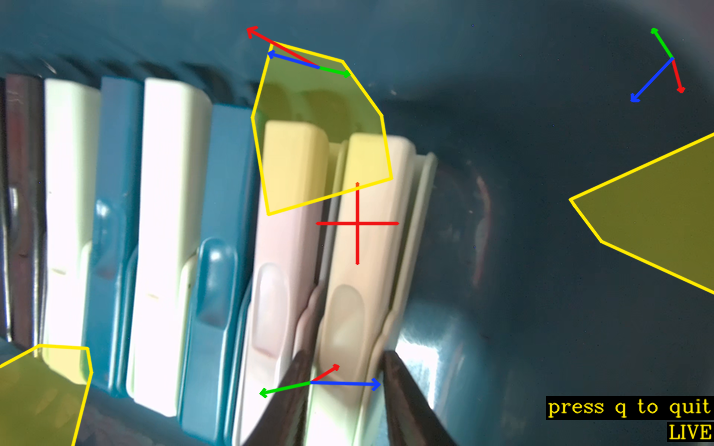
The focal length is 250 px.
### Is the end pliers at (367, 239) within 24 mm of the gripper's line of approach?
no

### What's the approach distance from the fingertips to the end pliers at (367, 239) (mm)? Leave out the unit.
12

